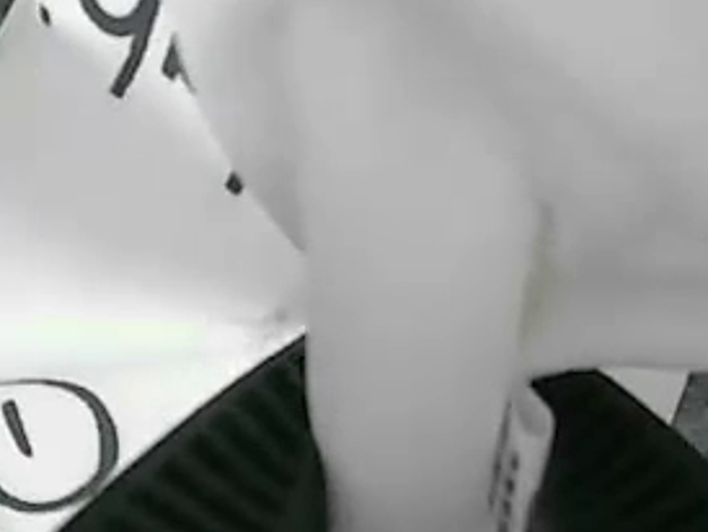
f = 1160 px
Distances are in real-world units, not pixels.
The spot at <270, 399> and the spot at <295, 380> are 0.005 m apart.
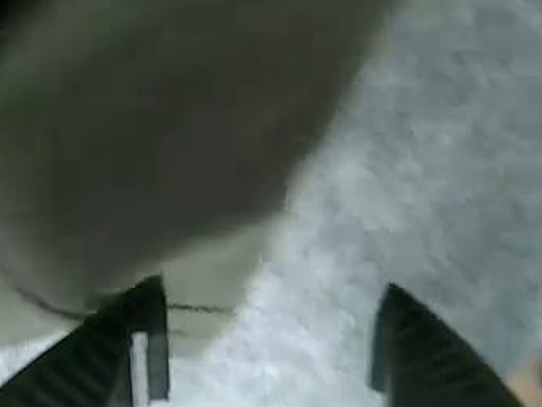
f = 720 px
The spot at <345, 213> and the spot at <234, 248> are 0.026 m apart.
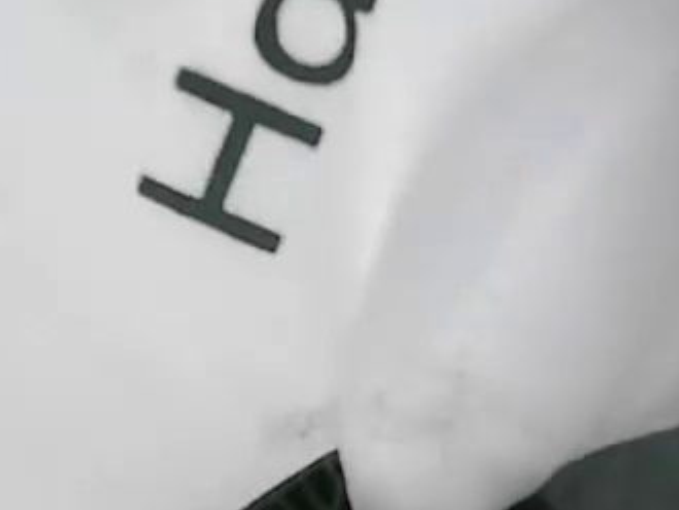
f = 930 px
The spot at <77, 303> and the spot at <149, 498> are 0.032 m apart.
